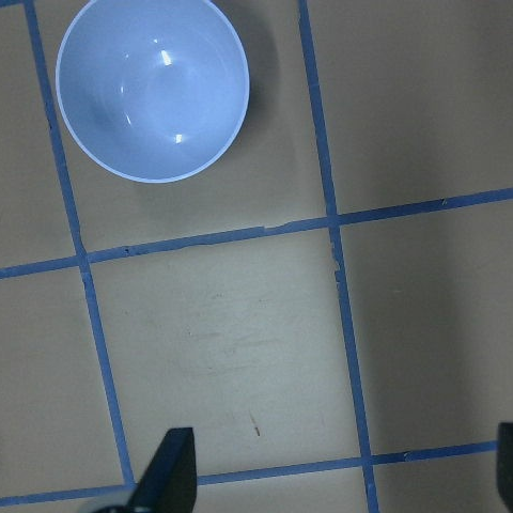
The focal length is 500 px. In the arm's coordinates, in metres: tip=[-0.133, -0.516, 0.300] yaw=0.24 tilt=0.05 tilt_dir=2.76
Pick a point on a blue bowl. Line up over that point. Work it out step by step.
Blue bowl: pixel (152, 102)
Where the gripper would land: (333, 291)
Error right in the picture: about -0.157 m
Error up in the picture: about 0.175 m
Picture right, in the arm's axes = (cos(yaw), sin(yaw)) = (cos(0.24), sin(0.24)) = (0.971, 0.238)
Picture up, in the arm's axes = (-sin(yaw), cos(yaw)) = (-0.238, 0.971)
Move = error right * picture right + error up * picture up = -0.157 * (0.971, 0.238) + 0.175 * (-0.238, 0.971) = (-0.194, 0.133) m
New position = tip + move = (-0.133, -0.516) + (-0.194, 0.133) = (-0.327, -0.383) m
Distance to move = sqrt((-0.194)^2 + 0.133^2) = 0.235 m
Lined up already (within 0.02 m)? 0.235 >= 0.02, so no
